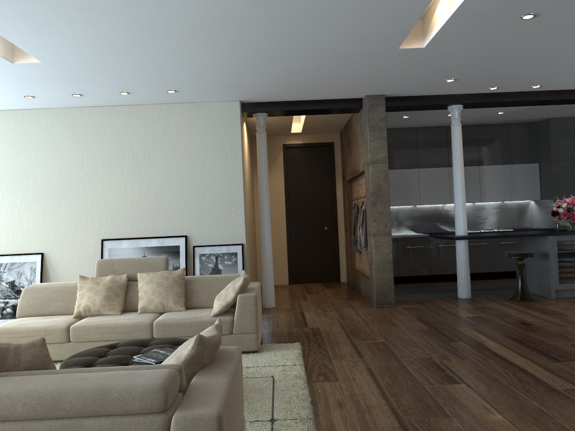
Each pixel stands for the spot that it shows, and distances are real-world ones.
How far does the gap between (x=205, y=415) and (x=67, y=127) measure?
615 cm

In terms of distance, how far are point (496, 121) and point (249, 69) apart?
5.91 metres

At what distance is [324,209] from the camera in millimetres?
10010

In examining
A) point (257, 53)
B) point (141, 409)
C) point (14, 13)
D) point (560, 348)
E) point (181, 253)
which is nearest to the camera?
point (141, 409)

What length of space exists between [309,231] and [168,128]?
3995 mm

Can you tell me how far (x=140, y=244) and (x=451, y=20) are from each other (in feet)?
15.7

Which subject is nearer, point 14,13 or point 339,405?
point 339,405

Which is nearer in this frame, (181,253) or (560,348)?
(560,348)

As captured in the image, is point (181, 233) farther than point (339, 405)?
Yes

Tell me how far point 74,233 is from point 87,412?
221 inches

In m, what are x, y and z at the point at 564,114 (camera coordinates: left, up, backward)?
(-5.06, 1.85, -9.09)

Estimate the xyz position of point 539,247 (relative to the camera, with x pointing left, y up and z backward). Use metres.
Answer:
(-3.72, -0.48, -7.36)

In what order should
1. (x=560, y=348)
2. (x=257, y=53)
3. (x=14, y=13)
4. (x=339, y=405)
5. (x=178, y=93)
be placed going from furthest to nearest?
(x=178, y=93), (x=257, y=53), (x=560, y=348), (x=14, y=13), (x=339, y=405)

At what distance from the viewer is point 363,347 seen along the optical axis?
16.0ft

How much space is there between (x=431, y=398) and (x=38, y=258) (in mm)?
5658

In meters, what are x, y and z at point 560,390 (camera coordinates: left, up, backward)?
(-1.91, -1.23, -3.48)

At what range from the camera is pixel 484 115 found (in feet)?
29.2

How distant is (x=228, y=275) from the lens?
557 centimetres

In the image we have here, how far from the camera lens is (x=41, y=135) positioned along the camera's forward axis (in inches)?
273

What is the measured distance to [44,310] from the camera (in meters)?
5.24

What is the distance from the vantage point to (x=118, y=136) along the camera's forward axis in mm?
6955

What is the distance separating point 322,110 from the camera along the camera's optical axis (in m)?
7.39

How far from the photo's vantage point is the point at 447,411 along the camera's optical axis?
10.6 feet
